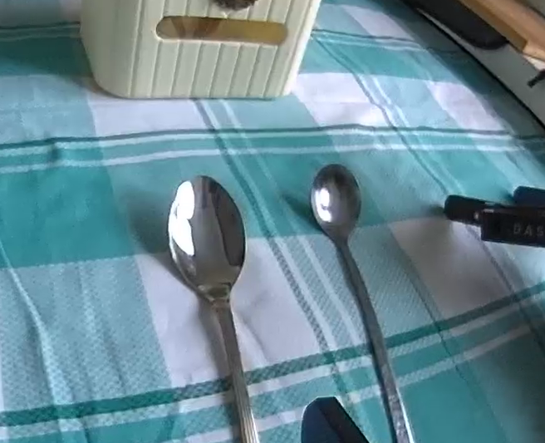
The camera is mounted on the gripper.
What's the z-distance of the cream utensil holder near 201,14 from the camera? It's roughly 32.2 cm from the lens.
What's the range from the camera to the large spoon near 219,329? Estimated at 23.7 cm.
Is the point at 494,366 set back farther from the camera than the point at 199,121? Nope.
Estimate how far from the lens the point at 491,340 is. 29.9 cm from the camera.
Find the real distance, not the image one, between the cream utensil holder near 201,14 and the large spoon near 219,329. Roughly 20.7 cm in a straight line.
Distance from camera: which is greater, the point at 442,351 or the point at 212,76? That would be the point at 212,76.
